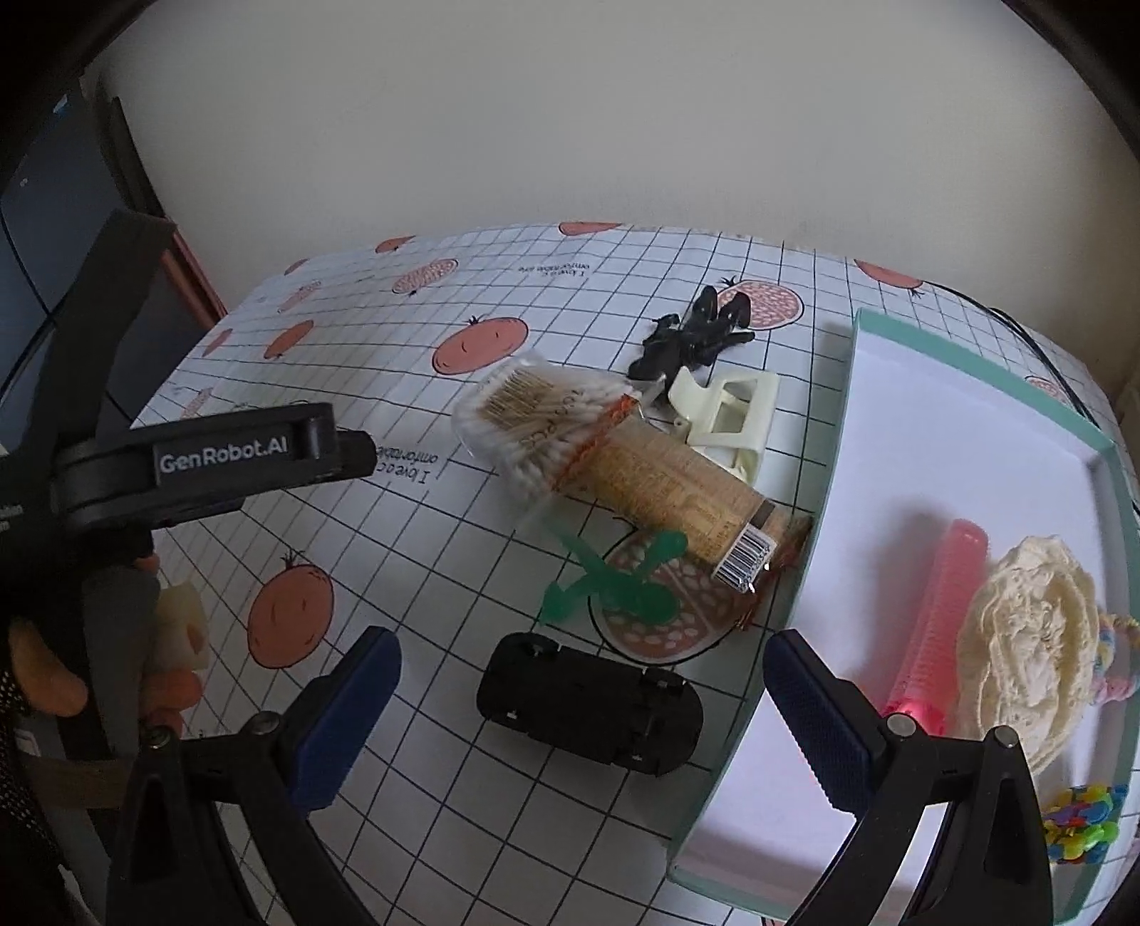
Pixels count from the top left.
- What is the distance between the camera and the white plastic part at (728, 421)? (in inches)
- ~7.1 inches
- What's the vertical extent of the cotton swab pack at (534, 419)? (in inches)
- ~1.3 inches
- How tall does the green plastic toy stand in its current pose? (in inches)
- ~1.3 inches
